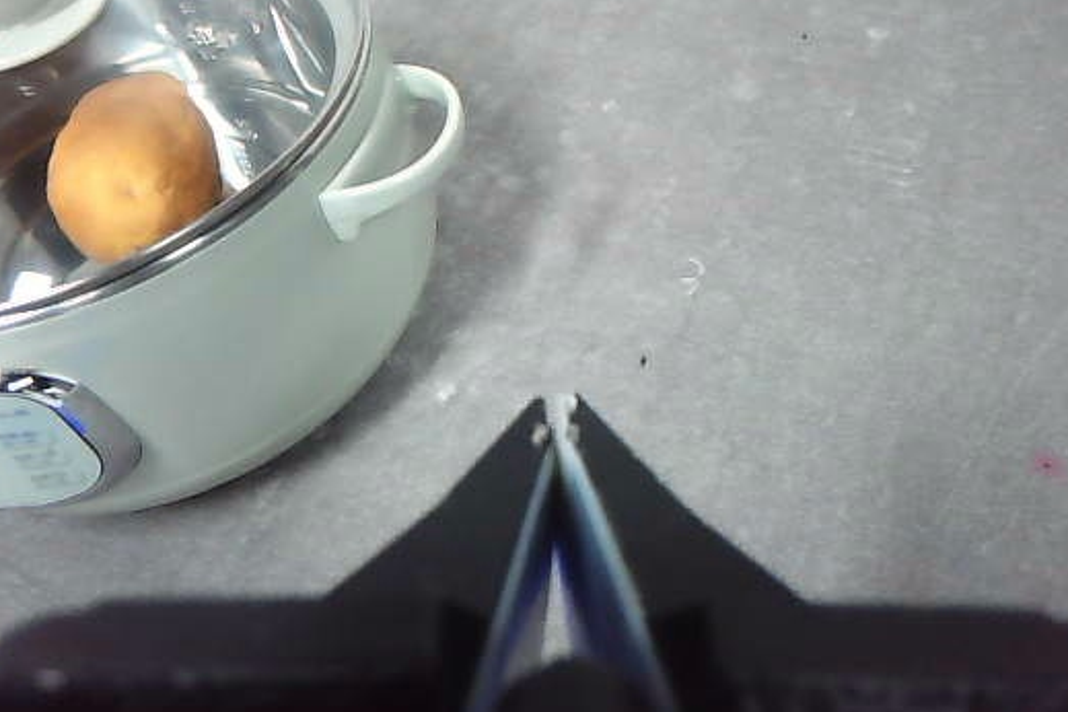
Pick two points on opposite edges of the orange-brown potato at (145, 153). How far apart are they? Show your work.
Real size ≈ 6.7 cm
Endpoints: (53, 209), (204, 118)
Size in the image = √((204 - 53)² + (209 - 118)²) = 176 px
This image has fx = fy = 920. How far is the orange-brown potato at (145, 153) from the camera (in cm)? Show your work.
Depth = focal length · real size / size in the image = 920 · 6.7 / 176 = 35.0 cm
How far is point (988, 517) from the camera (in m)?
0.341
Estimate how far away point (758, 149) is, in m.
0.475
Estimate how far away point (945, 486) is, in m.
0.350
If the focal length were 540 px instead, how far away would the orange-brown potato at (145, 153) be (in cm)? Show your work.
Depth = focal length · real size / size in the image = 540 · 6.7 / 176 = 20.6 cm
